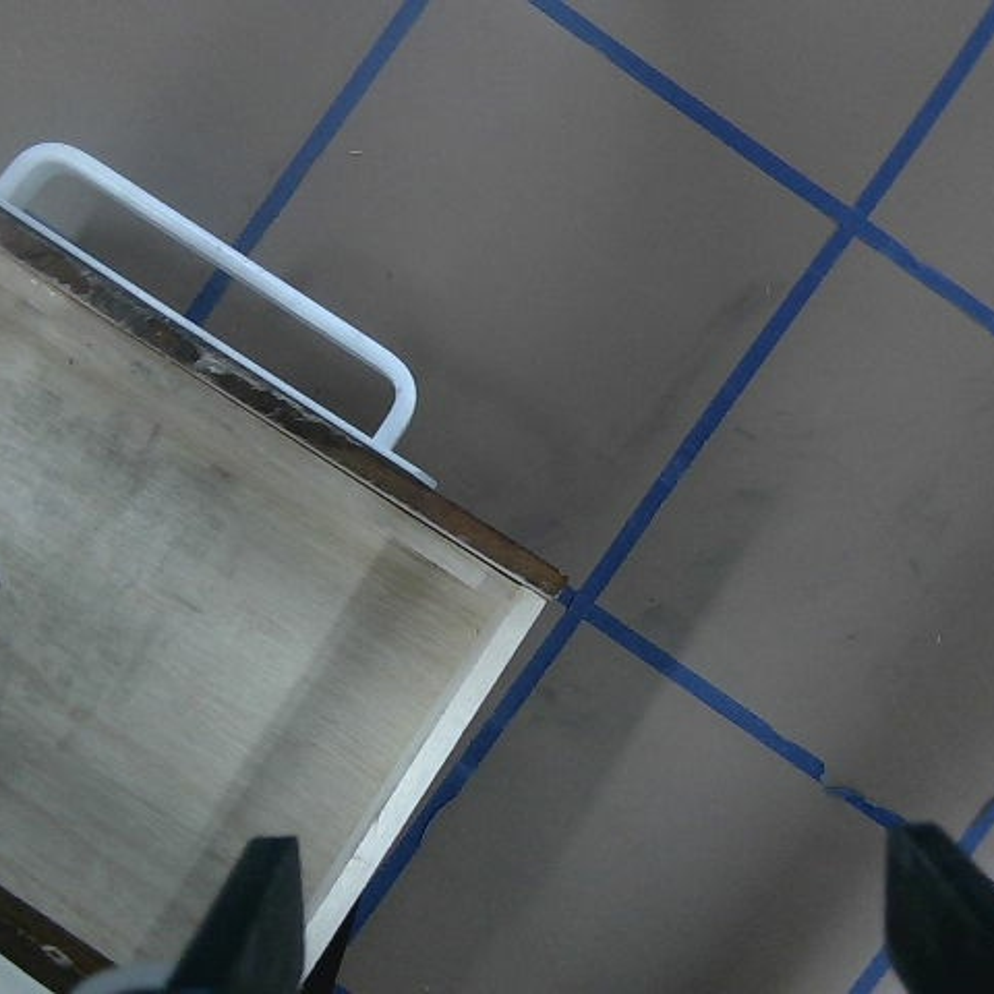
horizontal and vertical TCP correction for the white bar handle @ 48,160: left 17.9 centimeters, up 16.1 centimeters
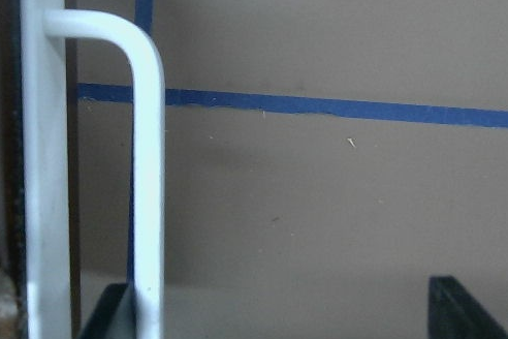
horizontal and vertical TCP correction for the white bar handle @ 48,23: left 6.3 centimeters, up 8.6 centimeters
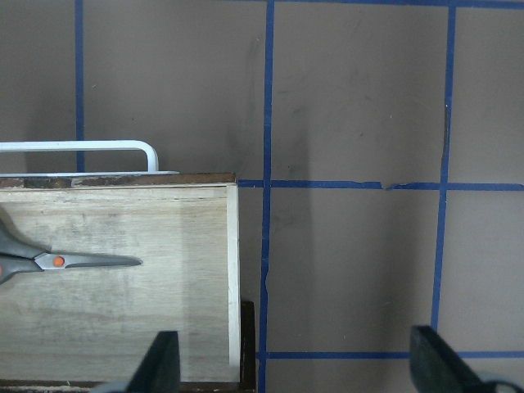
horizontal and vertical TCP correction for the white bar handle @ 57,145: left 22.3 centimeters, up 9.0 centimeters
